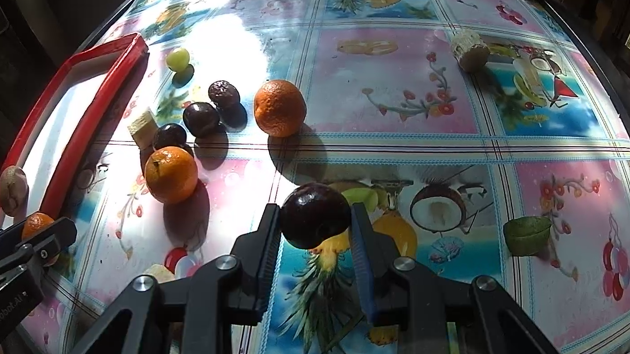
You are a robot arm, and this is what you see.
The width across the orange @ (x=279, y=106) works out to 3 cm.
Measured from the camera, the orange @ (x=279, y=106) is 16 cm away.
